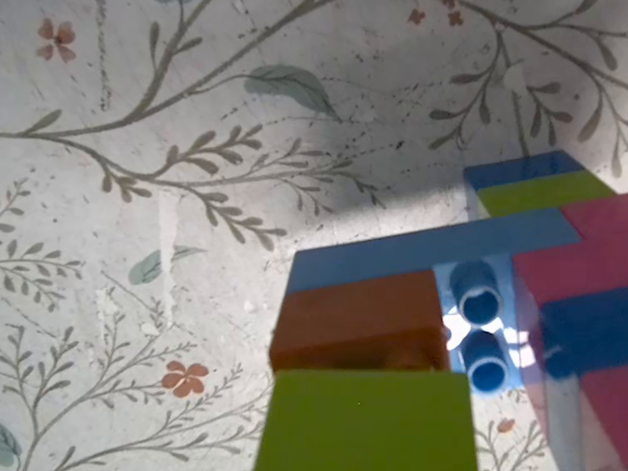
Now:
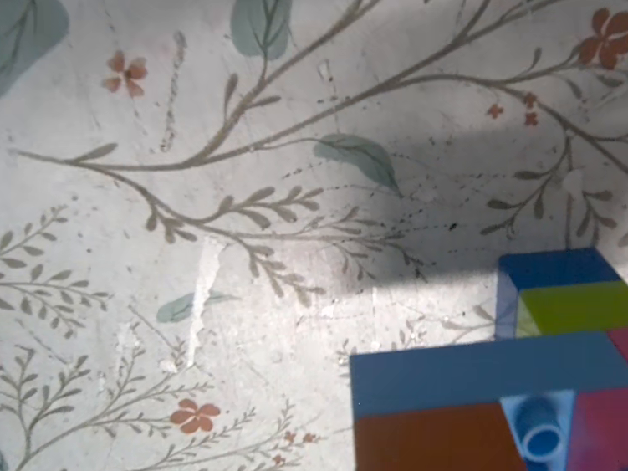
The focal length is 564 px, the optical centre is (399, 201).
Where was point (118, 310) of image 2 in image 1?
[92, 277]
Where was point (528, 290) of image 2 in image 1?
[484, 190]
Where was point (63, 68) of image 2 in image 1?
[0, 44]
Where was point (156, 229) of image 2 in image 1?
[112, 190]
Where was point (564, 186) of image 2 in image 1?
[507, 85]
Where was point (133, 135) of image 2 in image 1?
[74, 99]
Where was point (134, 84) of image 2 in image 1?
[65, 48]
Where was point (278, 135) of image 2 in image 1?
[207, 77]
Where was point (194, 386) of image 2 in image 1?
[178, 347]
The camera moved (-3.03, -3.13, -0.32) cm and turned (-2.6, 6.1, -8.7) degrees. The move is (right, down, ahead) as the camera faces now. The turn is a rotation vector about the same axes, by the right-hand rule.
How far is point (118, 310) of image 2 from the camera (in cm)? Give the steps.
Same point in image 1: (92, 277)
Lens distortion: small, but non-square pixels can throw off triangulation
Depth ≈ 16.2 cm
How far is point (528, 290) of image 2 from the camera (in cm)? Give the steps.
Same point in image 1: (484, 190)
Lens distortion: small
With the camera's turn undone = (484, 190) rotated by (2.6, -6.1, 8.7) degrees = (426, 173)
Disparity in y = 173 - 290 = -117 px
Pixels from centre = 173 - 201 = -28 px
Depth = (focal length × move down - pixels from centre × move ahead) / disparity = (564 × (-3.13) - (-28) × (-0.32)) / (-117) = (-1765.32 - 8.96) / (-117) = -1774.28 / (-117) = 15.2 cm
